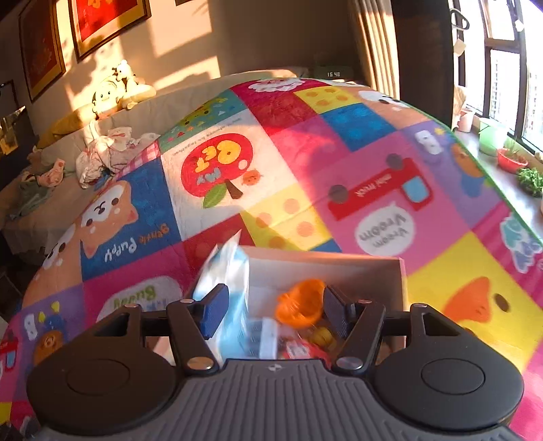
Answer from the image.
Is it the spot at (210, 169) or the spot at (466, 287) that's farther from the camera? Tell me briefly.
Farther: the spot at (210, 169)
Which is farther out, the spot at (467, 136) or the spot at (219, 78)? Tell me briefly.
The spot at (467, 136) is farther.
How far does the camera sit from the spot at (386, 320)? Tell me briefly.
Estimated at 0.083 m.
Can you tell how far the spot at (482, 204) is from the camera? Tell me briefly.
0.299 m from the camera.
